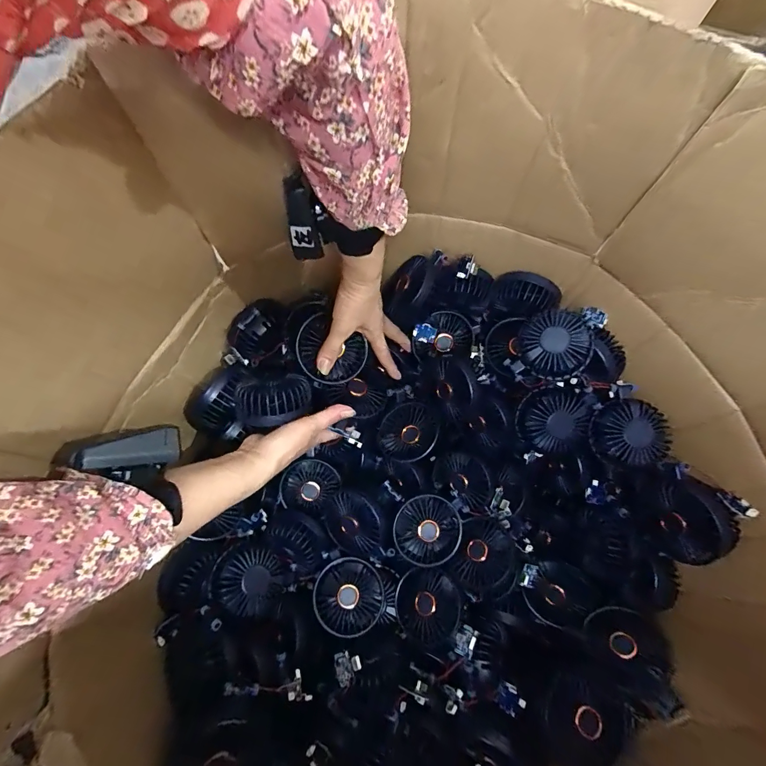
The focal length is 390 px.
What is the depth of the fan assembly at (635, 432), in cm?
46.2
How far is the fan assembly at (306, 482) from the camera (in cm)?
53.1
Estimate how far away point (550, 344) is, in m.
0.439
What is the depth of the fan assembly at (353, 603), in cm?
47.3
